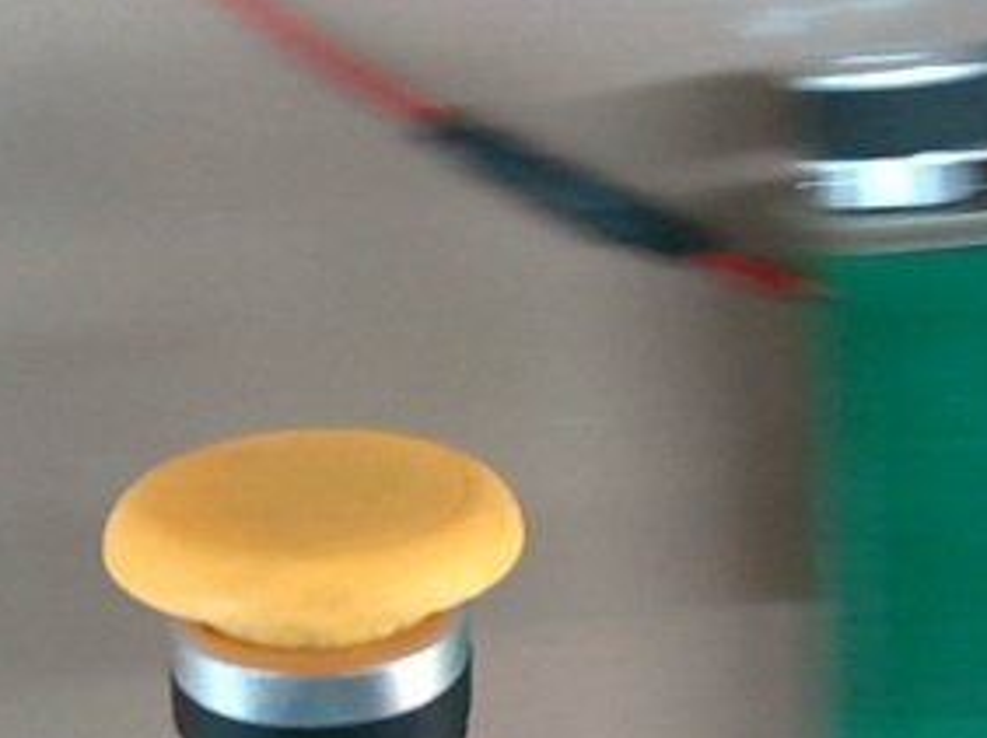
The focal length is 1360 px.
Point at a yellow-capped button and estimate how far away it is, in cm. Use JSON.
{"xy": [281, 540], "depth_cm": 11.1}
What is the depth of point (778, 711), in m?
0.319
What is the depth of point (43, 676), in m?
0.331
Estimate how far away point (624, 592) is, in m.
0.309
